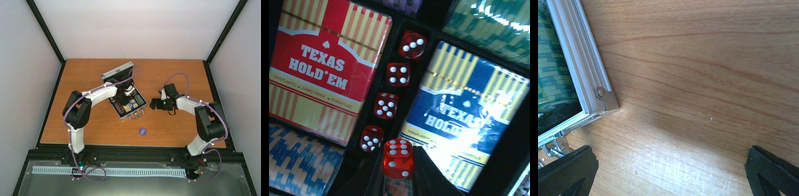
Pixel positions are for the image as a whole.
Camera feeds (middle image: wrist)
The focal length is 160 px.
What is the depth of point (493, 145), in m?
0.11
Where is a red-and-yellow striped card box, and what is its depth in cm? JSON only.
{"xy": [322, 69], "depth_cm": 10.2}
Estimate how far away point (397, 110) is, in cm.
11.7
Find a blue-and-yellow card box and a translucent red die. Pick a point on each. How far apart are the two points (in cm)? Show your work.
Blue-and-yellow card box: at (464, 118), depth ≈ 10.5 cm
Translucent red die: at (398, 158), depth ≈ 8.4 cm
Difference across the image ≈ 4.8 cm
Depth difference = 10.5 − 8.4 = 2.1 cm
Distance = √(difference across the image² + depth difference²) = √(4.8² + 2.1²) = 5.2 cm
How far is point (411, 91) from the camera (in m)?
0.11
